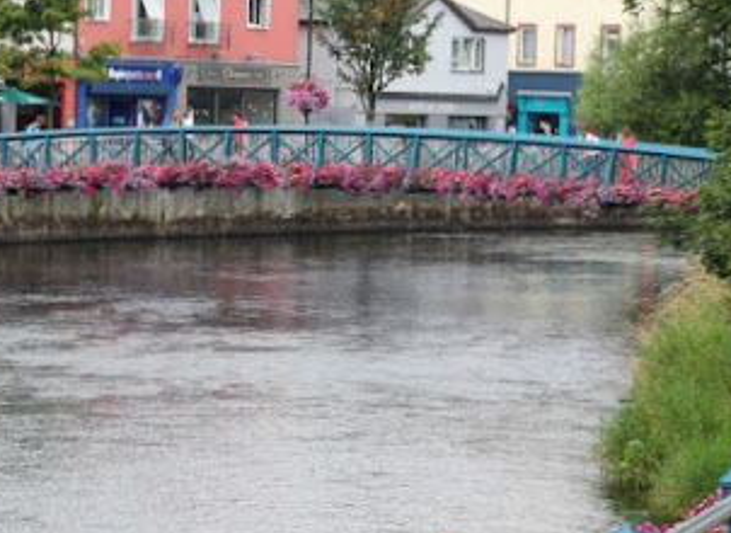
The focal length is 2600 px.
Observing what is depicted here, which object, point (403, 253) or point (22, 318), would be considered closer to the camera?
point (22, 318)

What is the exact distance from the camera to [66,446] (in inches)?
994

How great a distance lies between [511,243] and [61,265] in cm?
1228

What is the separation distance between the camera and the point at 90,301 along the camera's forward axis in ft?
134

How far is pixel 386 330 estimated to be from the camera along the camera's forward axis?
3739cm

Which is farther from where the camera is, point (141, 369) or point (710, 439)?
point (141, 369)

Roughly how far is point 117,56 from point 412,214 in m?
12.2

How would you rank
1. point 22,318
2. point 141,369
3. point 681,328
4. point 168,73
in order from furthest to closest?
1. point 168,73
2. point 22,318
3. point 141,369
4. point 681,328

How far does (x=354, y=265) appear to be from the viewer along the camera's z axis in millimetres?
49944

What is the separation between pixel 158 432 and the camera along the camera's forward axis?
26.4 meters

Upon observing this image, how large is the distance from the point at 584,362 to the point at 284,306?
909 centimetres

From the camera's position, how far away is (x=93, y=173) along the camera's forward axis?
52.1 metres

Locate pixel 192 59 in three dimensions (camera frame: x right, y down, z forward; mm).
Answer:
(-4902, -5862, 73480)

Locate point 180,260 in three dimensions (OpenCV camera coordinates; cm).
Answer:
(-360, -12, 5041)

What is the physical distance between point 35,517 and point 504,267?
95.1 ft

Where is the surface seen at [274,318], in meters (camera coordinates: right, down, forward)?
(-1.37, 0.78, 39.07)

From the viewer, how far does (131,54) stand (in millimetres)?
71823

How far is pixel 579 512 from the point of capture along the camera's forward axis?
20.7m

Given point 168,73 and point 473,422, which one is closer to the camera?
point 473,422

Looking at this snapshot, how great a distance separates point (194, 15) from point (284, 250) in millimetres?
21366

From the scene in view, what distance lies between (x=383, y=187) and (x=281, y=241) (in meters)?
4.31

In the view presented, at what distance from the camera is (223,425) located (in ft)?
88.8

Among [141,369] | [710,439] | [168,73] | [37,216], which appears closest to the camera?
[710,439]
